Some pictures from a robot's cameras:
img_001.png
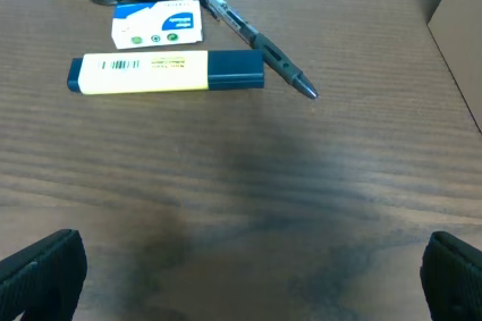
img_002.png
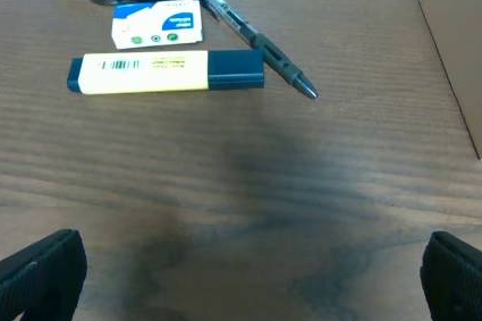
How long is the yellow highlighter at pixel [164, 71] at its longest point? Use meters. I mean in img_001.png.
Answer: 0.115
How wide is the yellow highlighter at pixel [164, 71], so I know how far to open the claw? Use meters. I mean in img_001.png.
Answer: 0.025
